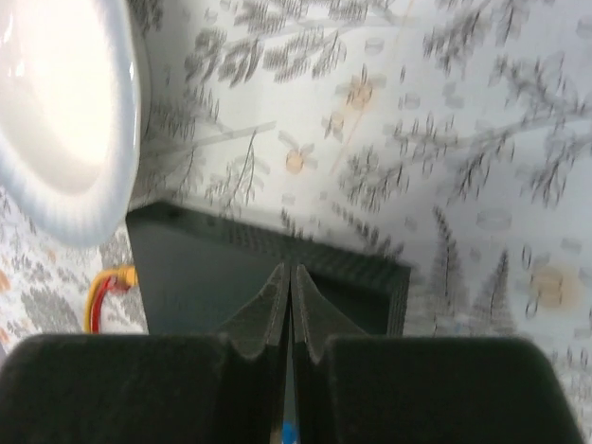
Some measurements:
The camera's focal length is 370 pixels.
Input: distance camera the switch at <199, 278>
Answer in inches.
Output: 7.7 in
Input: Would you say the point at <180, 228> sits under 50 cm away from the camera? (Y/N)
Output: Y
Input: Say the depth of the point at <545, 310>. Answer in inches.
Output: 5.1 in
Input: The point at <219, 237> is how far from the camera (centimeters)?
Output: 18.3 cm
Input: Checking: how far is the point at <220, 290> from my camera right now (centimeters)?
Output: 18.9 cm
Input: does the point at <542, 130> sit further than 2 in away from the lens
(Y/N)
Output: Y
